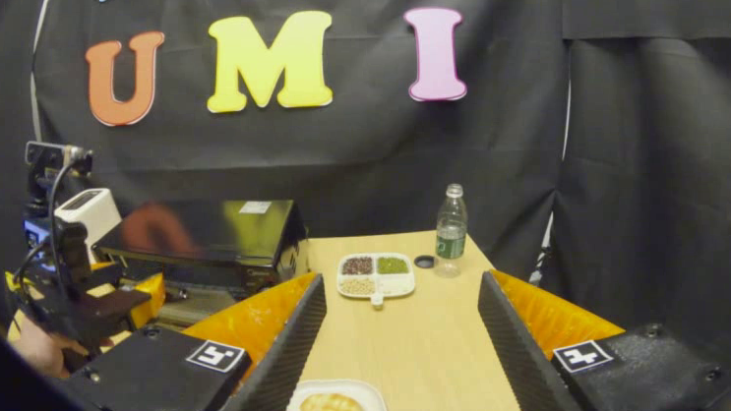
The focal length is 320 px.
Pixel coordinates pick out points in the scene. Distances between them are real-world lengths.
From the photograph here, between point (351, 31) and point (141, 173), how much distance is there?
30.59 inches

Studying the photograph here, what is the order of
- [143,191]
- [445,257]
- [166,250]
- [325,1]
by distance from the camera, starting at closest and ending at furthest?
[166,250]
[445,257]
[325,1]
[143,191]

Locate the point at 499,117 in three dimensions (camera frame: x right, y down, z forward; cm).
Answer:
(40.0, -29.1, 84.7)

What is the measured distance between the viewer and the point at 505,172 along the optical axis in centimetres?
89.8

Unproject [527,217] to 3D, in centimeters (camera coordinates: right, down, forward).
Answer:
(55.2, 6.5, 98.3)

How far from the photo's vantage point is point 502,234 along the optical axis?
97.6cm

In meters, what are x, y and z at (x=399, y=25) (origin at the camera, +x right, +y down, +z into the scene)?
(0.084, -0.557, 0.729)

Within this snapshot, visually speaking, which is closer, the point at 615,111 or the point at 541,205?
the point at 615,111

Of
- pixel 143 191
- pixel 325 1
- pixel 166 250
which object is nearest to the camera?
pixel 166 250

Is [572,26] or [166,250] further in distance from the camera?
[572,26]

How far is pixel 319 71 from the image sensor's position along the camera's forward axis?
758mm

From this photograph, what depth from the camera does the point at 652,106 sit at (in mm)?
502

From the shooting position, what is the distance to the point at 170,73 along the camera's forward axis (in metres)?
0.686

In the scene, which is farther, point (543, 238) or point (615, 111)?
point (543, 238)

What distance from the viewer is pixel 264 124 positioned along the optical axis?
31.00 inches

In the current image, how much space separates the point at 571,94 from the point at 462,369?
94.5cm

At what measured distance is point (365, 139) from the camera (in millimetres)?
817

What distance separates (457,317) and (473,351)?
0.292 ft

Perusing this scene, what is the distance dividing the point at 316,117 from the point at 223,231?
18.32 inches

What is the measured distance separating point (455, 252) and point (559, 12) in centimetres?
96.0

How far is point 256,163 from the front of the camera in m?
0.815

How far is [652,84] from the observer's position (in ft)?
1.576

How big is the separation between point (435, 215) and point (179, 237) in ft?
2.298
